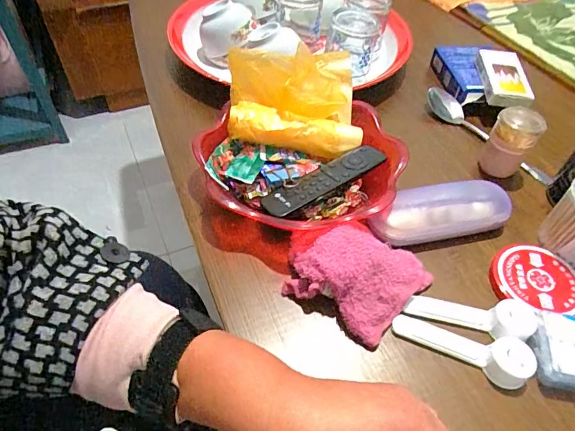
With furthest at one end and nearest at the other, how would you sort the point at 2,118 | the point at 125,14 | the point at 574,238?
the point at 2,118, the point at 125,14, the point at 574,238

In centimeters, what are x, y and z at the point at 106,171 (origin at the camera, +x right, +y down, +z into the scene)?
(-56.2, -13.6, 126.9)

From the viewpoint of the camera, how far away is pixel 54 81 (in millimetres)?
1277

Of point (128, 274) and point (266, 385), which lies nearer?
point (266, 385)

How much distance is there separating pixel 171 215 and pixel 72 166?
33.0 cm

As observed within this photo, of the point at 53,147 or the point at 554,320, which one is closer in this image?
the point at 554,320

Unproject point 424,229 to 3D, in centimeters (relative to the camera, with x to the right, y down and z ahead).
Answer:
(13.4, 1.3, 40.2)

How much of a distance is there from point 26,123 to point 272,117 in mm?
1119

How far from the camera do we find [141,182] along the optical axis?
130.2 centimetres

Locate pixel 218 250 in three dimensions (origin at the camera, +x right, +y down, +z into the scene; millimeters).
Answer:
(-68, 34, 400)

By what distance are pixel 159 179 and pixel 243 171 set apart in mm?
955

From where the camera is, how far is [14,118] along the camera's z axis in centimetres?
126.4

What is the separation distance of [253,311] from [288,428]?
0.157 meters

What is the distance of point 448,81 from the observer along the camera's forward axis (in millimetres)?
593

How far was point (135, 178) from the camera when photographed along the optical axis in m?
1.297

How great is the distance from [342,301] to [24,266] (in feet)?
0.780

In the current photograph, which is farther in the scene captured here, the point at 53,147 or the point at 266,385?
the point at 53,147

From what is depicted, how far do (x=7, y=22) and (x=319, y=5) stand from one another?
954 millimetres

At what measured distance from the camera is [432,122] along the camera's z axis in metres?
0.553

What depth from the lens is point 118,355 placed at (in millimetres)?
260

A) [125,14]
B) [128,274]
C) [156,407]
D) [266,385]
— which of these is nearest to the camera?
[266,385]

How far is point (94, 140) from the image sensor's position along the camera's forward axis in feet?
4.162

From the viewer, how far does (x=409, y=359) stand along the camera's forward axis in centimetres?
33.5
